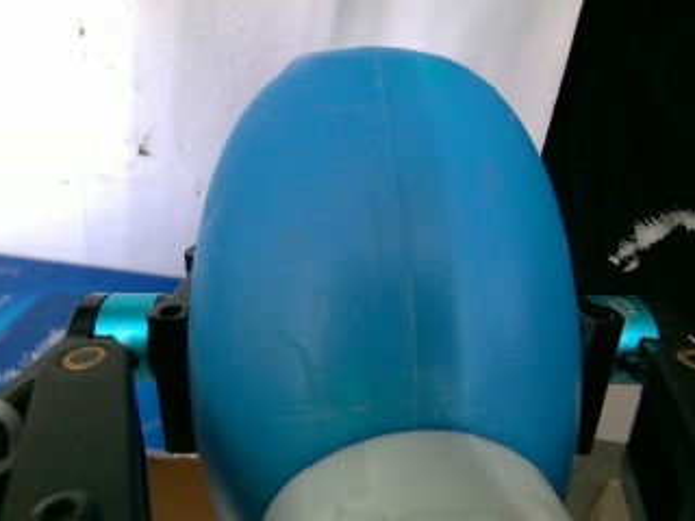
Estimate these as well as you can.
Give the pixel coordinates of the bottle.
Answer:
(383, 283)
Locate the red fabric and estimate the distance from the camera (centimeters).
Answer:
can't see any red fabric
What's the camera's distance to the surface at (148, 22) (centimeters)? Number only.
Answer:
27.4
